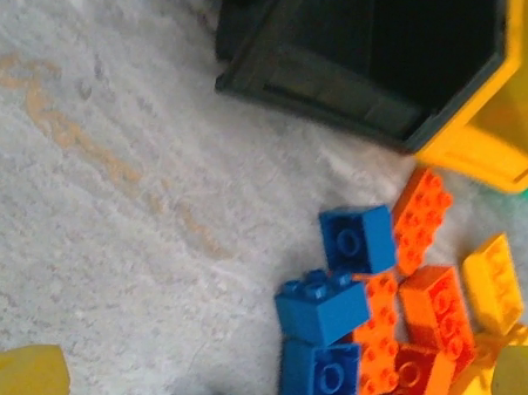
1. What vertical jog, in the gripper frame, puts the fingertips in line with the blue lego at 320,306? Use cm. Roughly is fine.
Down 6 cm.
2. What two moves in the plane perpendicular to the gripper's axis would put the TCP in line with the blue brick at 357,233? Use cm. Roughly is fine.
Right 4 cm; down 4 cm.
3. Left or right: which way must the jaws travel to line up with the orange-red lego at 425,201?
Right.
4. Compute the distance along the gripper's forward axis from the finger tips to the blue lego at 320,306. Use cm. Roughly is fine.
9 cm.
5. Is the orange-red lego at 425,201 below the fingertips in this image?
No.
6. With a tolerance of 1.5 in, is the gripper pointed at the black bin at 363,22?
No.
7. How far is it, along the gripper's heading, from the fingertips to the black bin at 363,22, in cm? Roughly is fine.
22 cm.
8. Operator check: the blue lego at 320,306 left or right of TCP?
Right.
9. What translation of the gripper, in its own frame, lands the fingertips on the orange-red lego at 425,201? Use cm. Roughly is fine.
Right 9 cm; down 5 cm; forward 19 cm.
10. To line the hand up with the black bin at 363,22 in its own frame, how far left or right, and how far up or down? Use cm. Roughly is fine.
Right 5 cm; up 5 cm.
